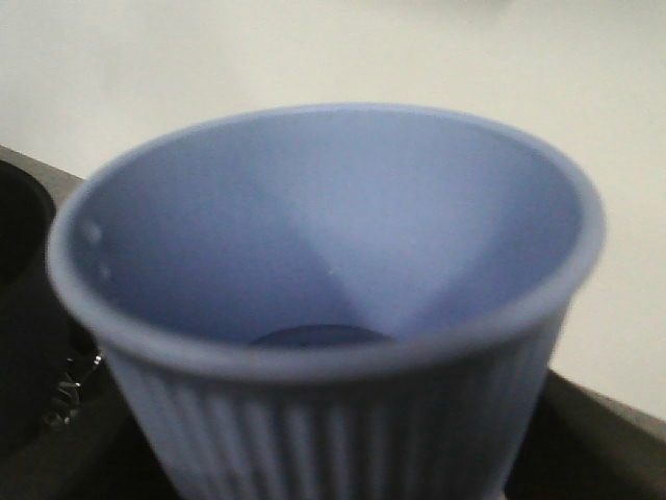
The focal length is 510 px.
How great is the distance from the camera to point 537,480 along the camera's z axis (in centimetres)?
8.7

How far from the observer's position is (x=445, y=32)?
33.4 cm

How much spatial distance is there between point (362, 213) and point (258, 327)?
4.0 centimetres

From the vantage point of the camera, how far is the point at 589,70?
30.9 centimetres

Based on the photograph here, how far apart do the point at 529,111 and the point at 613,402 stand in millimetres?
238

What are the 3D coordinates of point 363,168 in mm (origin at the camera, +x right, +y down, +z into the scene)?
(6, -17, 122)

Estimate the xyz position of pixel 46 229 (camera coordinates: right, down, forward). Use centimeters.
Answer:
(-13.6, -0.4, 24.1)

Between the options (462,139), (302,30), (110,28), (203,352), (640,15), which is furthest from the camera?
(110,28)

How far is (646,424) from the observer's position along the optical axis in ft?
1.266

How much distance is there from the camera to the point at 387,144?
0.119 meters

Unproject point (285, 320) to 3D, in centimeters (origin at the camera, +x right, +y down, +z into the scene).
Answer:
(-1.4, 2.2, 13.6)

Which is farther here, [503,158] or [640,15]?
[640,15]

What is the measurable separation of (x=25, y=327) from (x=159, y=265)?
0.518ft

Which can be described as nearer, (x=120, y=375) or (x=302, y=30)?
(x=120, y=375)

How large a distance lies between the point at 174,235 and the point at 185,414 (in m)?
0.052

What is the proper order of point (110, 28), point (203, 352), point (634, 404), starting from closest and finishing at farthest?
point (203, 352), point (634, 404), point (110, 28)

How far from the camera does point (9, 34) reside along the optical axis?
19.42 inches

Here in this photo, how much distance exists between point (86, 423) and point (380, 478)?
1.79 inches

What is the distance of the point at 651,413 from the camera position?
1.298 feet

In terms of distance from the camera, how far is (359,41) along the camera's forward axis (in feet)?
1.179

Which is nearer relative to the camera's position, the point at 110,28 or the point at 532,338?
the point at 532,338

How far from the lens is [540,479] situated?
86 mm

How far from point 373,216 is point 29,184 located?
0.211 metres
